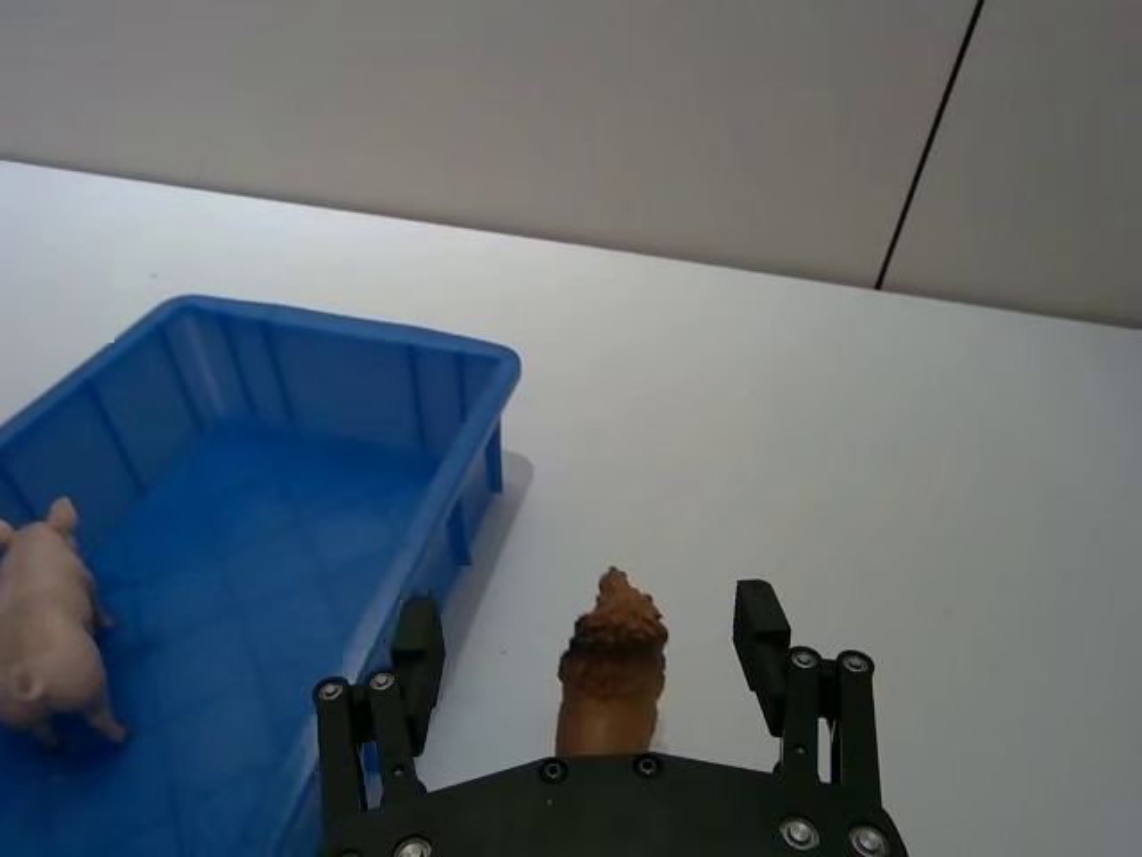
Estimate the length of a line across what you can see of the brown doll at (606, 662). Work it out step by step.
True size ≈ 3.3 cm
Opposite edges: (561, 659), (664, 667)
Size in pixels = √((664 − 561)² + (667 − 659)²) = 103 px
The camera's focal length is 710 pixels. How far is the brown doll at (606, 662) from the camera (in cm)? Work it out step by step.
Distance from the camera = focal length × true size / size in pixels = 710 × 3.3 / 103 = 22.7 cm
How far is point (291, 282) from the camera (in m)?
0.480
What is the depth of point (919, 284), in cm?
50.7
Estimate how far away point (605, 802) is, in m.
0.106
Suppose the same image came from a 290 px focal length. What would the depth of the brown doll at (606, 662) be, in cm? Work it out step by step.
Distance from the camera = focal length × true size / size in pixels = 290 × 3.3 / 103 = 9.3 cm
